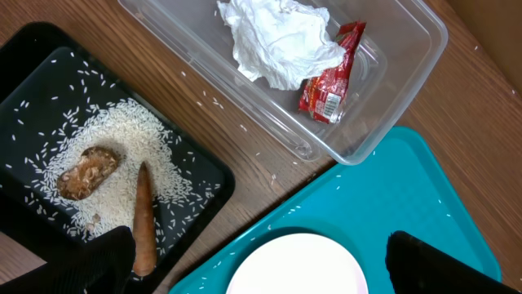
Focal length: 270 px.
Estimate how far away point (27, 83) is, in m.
0.290
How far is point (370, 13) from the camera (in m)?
0.319
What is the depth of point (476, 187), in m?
0.403
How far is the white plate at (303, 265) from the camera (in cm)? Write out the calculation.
True span ~ 15.1 cm
Edges: (242, 263), (357, 263)
Apparent span = 357 - 242 = 115 px
Distance = focal length * true span / apparent span = 270 * 15.1 / 115 = 35.5 cm
